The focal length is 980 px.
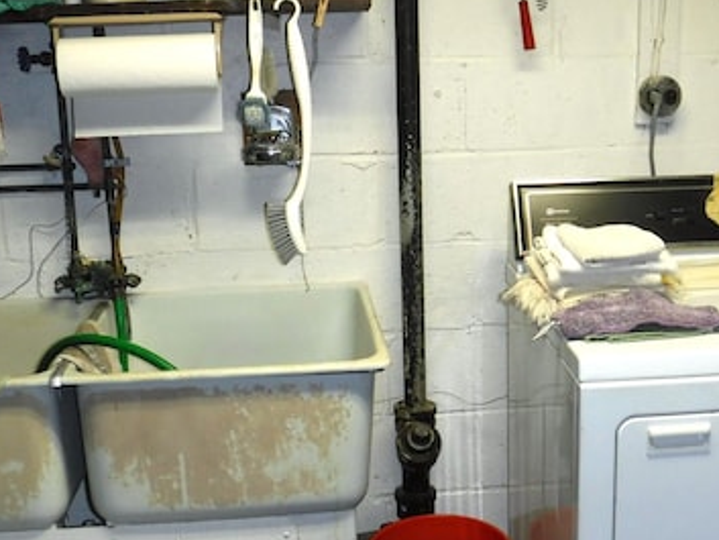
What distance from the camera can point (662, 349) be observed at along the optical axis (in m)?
1.51

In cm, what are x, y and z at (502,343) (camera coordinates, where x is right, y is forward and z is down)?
(33, 225, 17)

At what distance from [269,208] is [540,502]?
2.70 feet

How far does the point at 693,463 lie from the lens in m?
1.54

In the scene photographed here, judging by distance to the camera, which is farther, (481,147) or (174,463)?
(481,147)

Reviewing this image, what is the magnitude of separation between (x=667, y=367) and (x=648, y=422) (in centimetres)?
9

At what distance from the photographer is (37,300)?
216 centimetres

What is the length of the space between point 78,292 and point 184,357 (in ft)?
0.87

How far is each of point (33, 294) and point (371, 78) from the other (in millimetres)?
866

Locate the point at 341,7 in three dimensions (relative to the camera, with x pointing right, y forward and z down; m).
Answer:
(-0.03, 1.91, -0.50)

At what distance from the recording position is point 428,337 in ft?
7.32

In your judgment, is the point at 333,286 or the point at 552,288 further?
the point at 333,286

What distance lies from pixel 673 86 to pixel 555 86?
0.26 m

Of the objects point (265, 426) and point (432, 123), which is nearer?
point (265, 426)

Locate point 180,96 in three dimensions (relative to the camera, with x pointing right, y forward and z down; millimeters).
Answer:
(-336, 1899, -326)

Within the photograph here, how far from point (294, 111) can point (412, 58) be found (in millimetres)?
267

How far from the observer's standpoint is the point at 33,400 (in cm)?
162

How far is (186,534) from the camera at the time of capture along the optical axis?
1758 mm

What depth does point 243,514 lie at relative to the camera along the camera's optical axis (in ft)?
5.63

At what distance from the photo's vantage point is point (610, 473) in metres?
1.54

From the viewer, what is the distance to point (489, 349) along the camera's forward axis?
2249 millimetres
